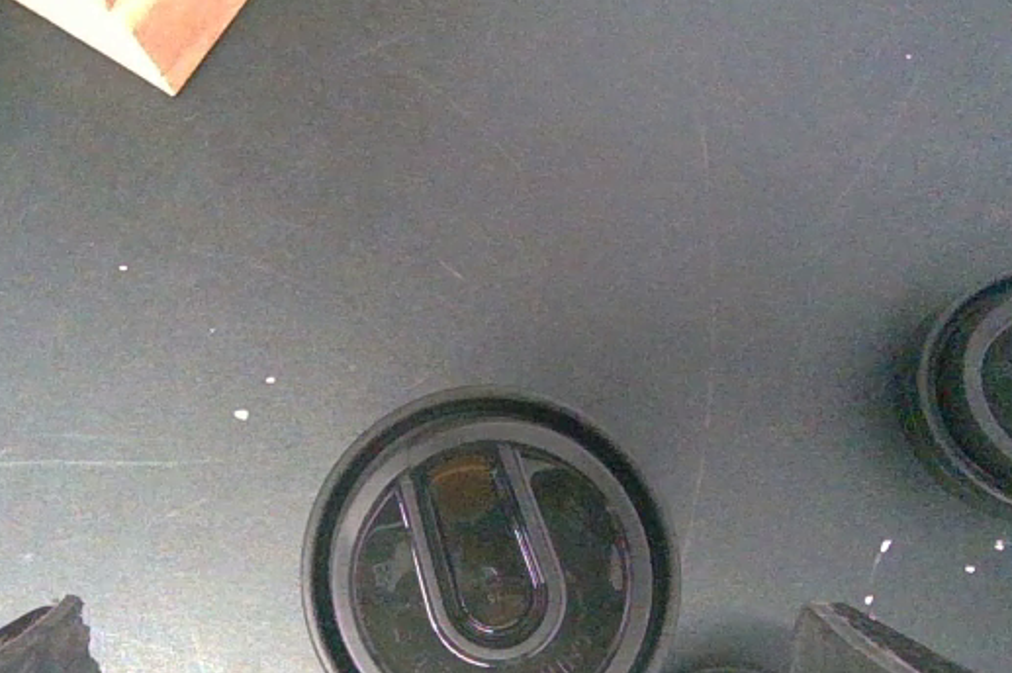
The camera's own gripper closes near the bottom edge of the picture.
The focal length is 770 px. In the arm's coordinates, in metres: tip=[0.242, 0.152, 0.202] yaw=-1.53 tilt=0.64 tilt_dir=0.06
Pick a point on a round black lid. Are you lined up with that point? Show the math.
Round black lid: at (494, 572)
Going straight down, the gripper lands at: (445, 594)
Offset right in the picture: about 0.011 m
Offset up in the picture: about 0.005 m
Picture right, in the arm's axes = (cos(yaw), sin(yaw)) = (cos(-1.53), sin(-1.53)) = (0.041, -0.999)
Picture up, in the arm's axes = (-sin(yaw), cos(yaw)) = (0.999, 0.041)
Move = offset right * picture right + offset up * picture up = 0.011 * (0.041, -0.999) + 0.005 * (0.999, 0.041) = (0.005, -0.011) m
Goal = tip + move = (0.242, 0.152) + (0.005, -0.011) = (0.247, 0.141) m
Distance to move = sqrt(0.005^2 + (-0.011)^2) = 0.012 m
Lined up (within 0.02 m)? 0.012 < 0.02, so yes
